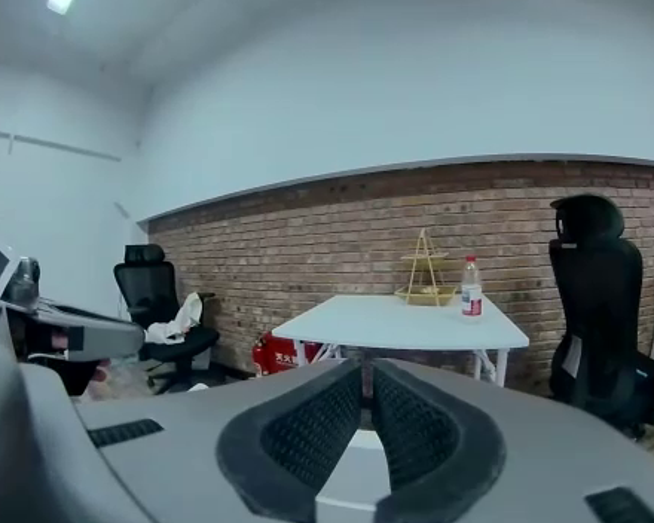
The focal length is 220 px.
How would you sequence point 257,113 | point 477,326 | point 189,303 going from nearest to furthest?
point 477,326
point 257,113
point 189,303

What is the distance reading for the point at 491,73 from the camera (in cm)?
72.7

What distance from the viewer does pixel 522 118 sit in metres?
0.701

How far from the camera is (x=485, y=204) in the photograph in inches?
36.69

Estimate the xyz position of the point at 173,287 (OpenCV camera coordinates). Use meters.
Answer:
(-1.284, 0.222, 1.740)

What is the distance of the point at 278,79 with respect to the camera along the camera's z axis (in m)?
1.241

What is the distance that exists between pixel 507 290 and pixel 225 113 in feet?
7.104

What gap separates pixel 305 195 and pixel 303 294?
24.16 inches

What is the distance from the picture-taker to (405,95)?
36.59 inches

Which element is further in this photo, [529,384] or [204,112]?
[204,112]

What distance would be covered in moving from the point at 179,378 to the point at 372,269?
1.611 metres

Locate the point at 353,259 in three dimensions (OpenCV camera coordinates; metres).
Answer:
(0.144, -0.012, 1.252)

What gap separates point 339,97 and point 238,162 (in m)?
0.771

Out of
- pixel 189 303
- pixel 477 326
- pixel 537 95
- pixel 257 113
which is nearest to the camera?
pixel 477 326

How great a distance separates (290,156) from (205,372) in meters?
1.774

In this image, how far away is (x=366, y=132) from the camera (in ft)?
3.388

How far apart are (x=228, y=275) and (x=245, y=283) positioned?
0.192 meters

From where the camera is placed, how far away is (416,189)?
3.531 ft

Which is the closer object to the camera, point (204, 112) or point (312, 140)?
point (312, 140)

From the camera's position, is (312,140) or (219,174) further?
(219,174)

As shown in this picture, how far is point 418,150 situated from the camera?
3.069ft

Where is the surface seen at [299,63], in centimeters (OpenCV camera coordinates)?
(-22.0, -126.5, 116.8)

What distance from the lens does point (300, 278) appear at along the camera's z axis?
1.405 m
